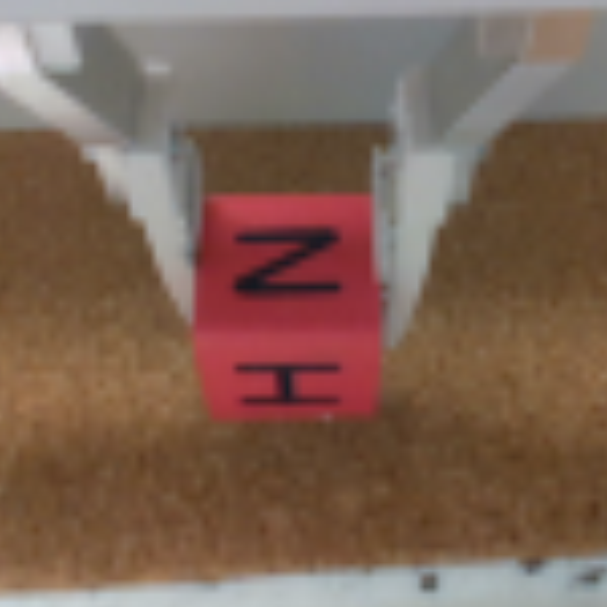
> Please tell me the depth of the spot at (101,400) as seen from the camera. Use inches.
8.8 in.
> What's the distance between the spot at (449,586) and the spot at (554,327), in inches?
4.0 in.
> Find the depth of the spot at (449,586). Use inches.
7.0 in.
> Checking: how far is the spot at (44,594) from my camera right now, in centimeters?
16.9 cm.
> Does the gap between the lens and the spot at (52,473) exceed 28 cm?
No.
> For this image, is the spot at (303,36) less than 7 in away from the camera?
No.
